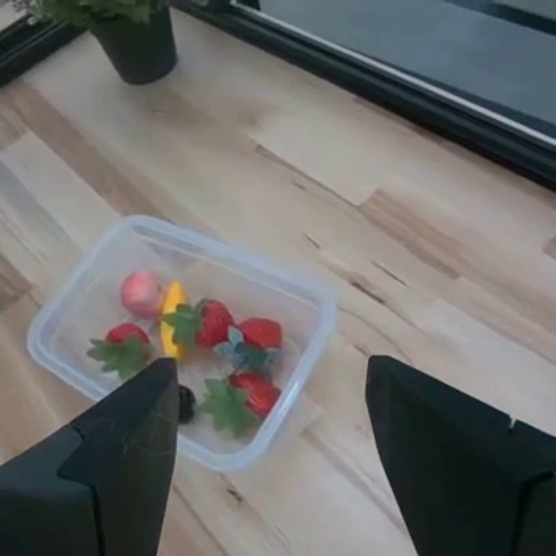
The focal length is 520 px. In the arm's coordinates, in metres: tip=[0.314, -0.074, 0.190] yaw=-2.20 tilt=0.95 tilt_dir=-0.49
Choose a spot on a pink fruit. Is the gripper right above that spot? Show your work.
Pink fruit: at (139, 286)
Spot straight below the gripper: (320, 526)
Error right in the image ≈ -0.107 m
Error up in the image ≈ 0.151 m
Image right, in the arm's axes = (cos(yaw), sin(yaw)) = (cos(-2.20), sin(-2.20)) = (-0.589, -0.808)
Image up, in the arm's axes = (-sin(yaw), cos(yaw)) = (0.808, -0.589)
Move = error right · image right + error up · image up = -0.107 · (-0.589, -0.808) + 0.151 · (0.808, -0.589) = (0.185, -0.002) m
Target = tip + move = (0.314, -0.074) + (0.185, -0.002) = (0.499, -0.076) m
Distance to move = √(0.185² + (-0.002)²) = 0.185 m
Lined up (within 0.02 m)? 0.185 ≥ 0.02, so no
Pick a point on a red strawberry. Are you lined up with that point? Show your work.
Red strawberry: at (259, 329)
Spot straight below the gripper: (320, 526)
Error right in the image ≈ -0.026 m
Error up in the image ≈ 0.110 m
Image right, in the arm's axes = (cos(yaw), sin(yaw)) = (cos(-2.20), sin(-2.20)) = (-0.589, -0.808)
Image up, in the arm's axes = (-sin(yaw), cos(yaw)) = (0.808, -0.589)
Move = error right · image right + error up · image up = -0.026 · (-0.589, -0.808) + 0.110 · (0.808, -0.589) = (0.104, -0.044) m
Target = tip + move = (0.314, -0.074) + (0.104, -0.044) = (0.418, -0.118) m
Distance to move = √(0.104² + (-0.044)²) = 0.113 m
Lined up (within 0.02 m)? 0.113 ≥ 0.02, so no
